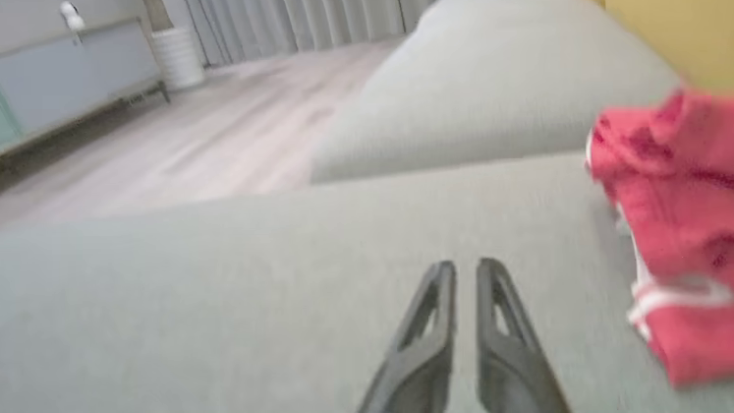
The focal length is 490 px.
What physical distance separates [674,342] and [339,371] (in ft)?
0.50

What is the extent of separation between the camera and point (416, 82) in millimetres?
804

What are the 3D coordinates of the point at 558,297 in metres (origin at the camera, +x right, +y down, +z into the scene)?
(0.099, 0.047, 0.237)

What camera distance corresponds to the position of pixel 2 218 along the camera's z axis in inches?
76.28

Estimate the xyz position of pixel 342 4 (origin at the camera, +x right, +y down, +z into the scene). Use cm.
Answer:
(-17.0, -152.2, 384.3)

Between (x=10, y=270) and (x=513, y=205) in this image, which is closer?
(x=513, y=205)

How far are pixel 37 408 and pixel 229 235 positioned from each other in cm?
16.9

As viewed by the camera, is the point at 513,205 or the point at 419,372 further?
the point at 513,205

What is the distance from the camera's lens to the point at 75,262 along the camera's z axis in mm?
451

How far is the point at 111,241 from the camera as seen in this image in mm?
473

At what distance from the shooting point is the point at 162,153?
7.314ft

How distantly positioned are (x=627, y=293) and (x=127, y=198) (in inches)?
72.11

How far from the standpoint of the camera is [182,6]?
13.308 ft

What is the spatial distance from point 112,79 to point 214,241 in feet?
9.18

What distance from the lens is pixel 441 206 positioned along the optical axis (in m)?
0.36

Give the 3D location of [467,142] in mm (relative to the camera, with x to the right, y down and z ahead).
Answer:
(129, -84, 621)

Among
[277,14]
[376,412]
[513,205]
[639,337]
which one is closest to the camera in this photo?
[376,412]

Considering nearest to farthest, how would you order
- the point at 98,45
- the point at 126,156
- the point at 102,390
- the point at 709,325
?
the point at 709,325 < the point at 102,390 < the point at 126,156 < the point at 98,45

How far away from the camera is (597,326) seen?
21.3 cm

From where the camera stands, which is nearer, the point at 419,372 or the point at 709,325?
the point at 419,372

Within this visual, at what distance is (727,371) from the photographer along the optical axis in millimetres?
167

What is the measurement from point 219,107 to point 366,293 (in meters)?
2.70

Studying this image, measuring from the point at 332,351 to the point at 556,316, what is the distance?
0.12 m
